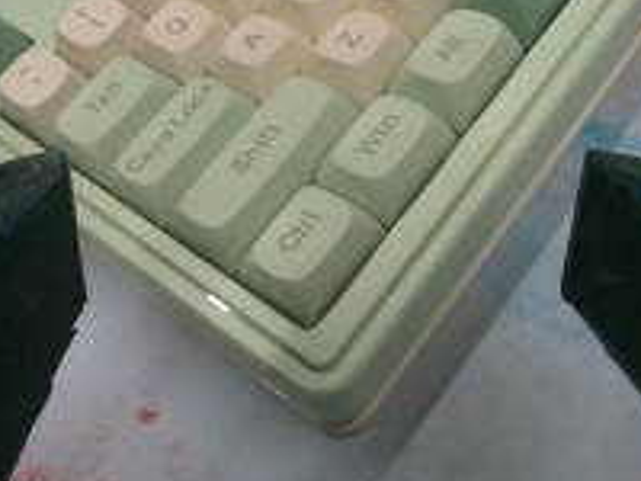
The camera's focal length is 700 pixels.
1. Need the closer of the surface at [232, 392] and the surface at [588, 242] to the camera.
The nearer one is the surface at [588, 242].
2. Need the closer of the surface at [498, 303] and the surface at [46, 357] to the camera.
The nearer one is the surface at [46, 357].
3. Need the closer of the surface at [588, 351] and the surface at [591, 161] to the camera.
The nearer one is the surface at [591, 161].
